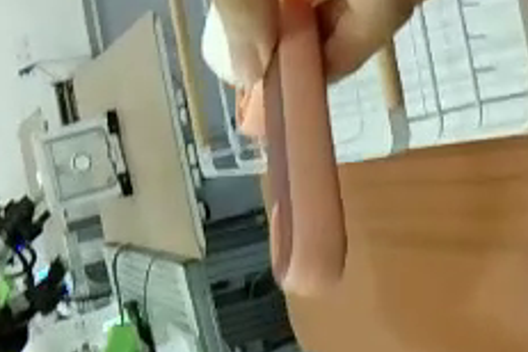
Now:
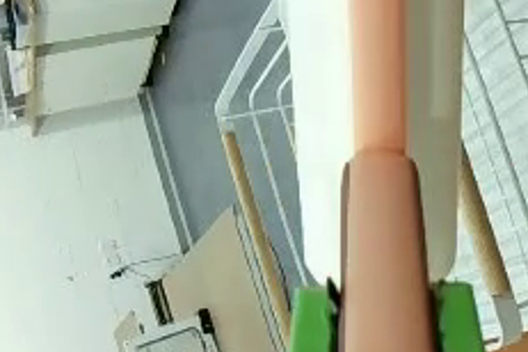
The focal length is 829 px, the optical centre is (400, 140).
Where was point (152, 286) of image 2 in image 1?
[58, 86]
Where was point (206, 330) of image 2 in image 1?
[112, 131]
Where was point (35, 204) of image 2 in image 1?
out of view
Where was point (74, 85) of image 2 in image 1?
out of view
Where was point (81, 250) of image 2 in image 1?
out of view
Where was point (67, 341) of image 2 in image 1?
out of view
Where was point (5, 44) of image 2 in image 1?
out of view
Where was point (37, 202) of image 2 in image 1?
out of view
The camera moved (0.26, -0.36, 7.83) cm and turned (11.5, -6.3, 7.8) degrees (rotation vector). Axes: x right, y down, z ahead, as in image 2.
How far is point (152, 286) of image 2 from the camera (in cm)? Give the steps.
Same point in image 1: (58, 86)
Lens distortion: too large to triangulate
Estimated depth ≈ 521.1 cm
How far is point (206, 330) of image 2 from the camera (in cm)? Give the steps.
Same point in image 1: (112, 131)
Lens distortion: too large to triangulate
Estimated depth ≈ 231.4 cm
